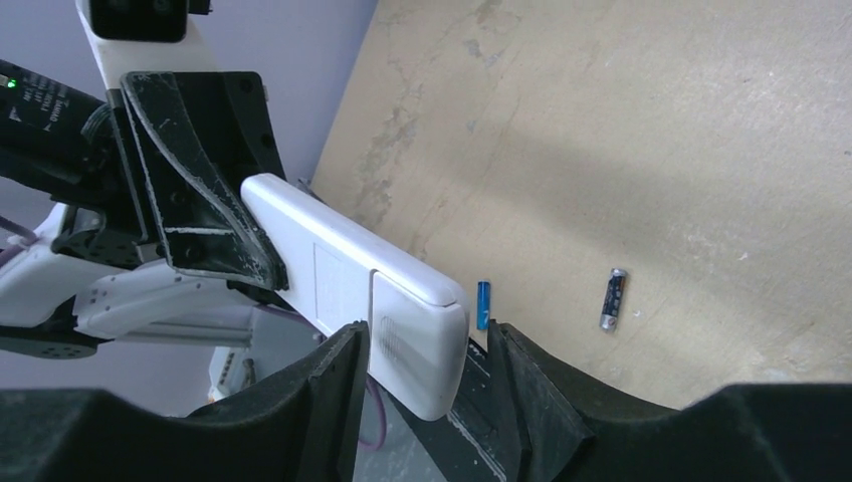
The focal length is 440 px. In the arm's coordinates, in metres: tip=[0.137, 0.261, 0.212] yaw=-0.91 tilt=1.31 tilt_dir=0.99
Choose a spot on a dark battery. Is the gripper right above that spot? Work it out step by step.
Dark battery: at (616, 283)
Where the gripper would land: (428, 324)
Offset right in the image ≈ -0.026 m, after correcting for the viewing angle (in raw pixels, the point is right of the landing spot)
Offset up in the image ≈ 0.051 m
Image right, in the arm's axes = (cos(yaw), sin(yaw)) = (cos(-0.91), sin(-0.91)) = (0.614, -0.790)
Image up, in the arm's axes = (-sin(yaw), cos(yaw)) = (0.790, 0.614)
Move = offset right * image right + offset up * image up = -0.026 * (0.614, -0.790) + 0.051 * (0.790, 0.614) = (0.024, 0.052) m
Target = tip + move = (0.137, 0.261) + (0.024, 0.052) = (0.161, 0.313) m
Distance to move = sqrt(0.024^2 + 0.052^2) = 0.057 m
Lined up (within 0.02 m)? 0.057 >= 0.02, so no
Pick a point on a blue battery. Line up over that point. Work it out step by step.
Blue battery: at (483, 293)
Where the gripper would land: (428, 324)
Offset right in the image ≈ -0.148 m, after correcting for the viewing angle (in raw pixels, the point is right of the landing spot)
Offset up in the image ≈ 0.066 m
Image right, in the arm's axes = (cos(yaw), sin(yaw)) = (cos(-0.91), sin(-0.91)) = (0.614, -0.790)
Image up, in the arm's axes = (-sin(yaw), cos(yaw)) = (0.790, 0.614)
Move = offset right * image right + offset up * image up = -0.148 * (0.614, -0.790) + 0.066 * (0.790, 0.614) = (-0.039, 0.157) m
Target = tip + move = (0.137, 0.261) + (-0.039, 0.157) = (0.098, 0.418) m
Distance to move = sqrt((-0.039)^2 + 0.157^2) = 0.162 m
Lined up before the move (within 0.02 m)? 0.162 >= 0.02, so no
